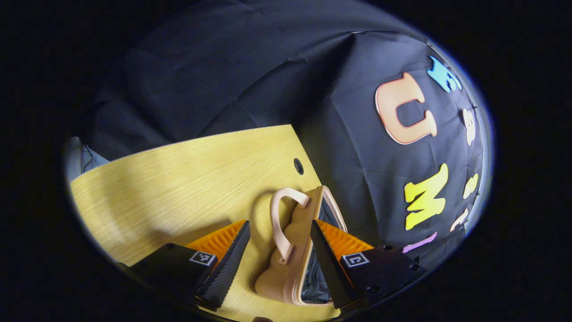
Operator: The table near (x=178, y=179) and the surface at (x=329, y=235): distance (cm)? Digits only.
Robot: 13.6
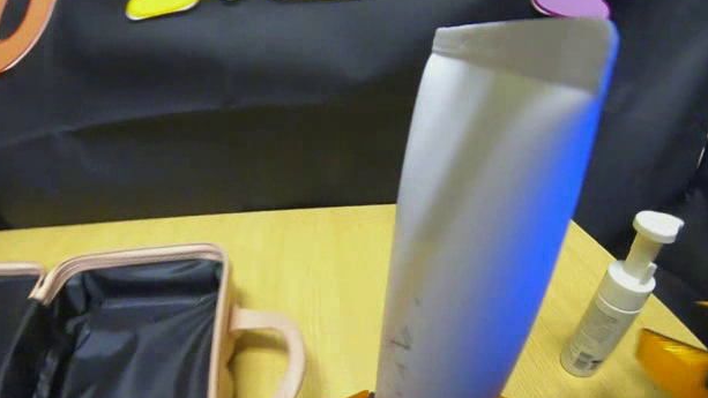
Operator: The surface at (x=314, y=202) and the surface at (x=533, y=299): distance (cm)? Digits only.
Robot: 48.7
